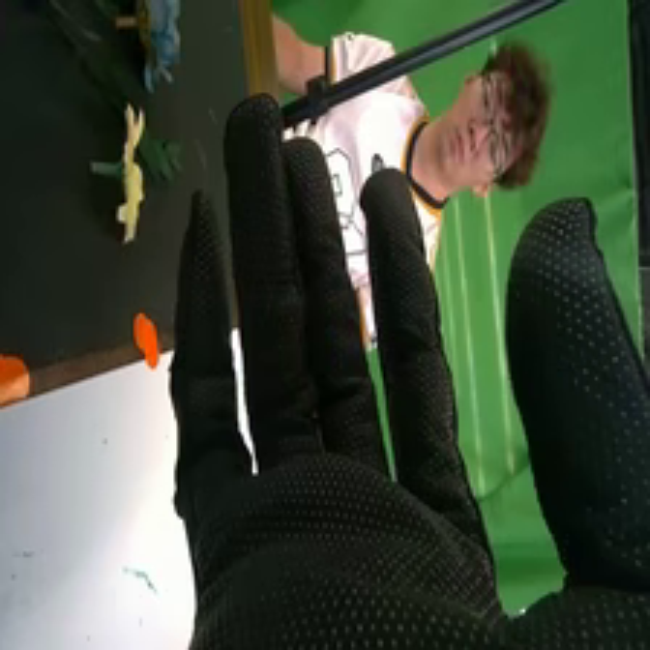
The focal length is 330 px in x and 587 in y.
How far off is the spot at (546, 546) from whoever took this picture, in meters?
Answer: 1.208 m
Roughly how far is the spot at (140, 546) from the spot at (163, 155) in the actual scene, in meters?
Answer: 0.144 m
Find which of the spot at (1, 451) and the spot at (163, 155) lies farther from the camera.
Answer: the spot at (163, 155)
